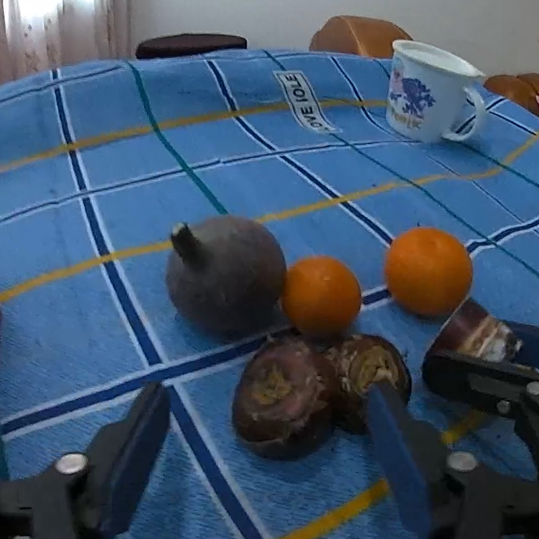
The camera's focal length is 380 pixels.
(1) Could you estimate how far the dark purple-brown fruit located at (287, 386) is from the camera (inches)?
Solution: 4.7 inches.
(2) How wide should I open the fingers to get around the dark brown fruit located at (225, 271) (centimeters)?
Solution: 4.7 centimeters.
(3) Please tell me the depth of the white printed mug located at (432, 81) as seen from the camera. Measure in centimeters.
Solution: 30.8 centimeters.
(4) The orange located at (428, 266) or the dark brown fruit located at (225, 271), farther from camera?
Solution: The orange.
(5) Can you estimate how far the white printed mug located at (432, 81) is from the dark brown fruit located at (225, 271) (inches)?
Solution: 12.5 inches.
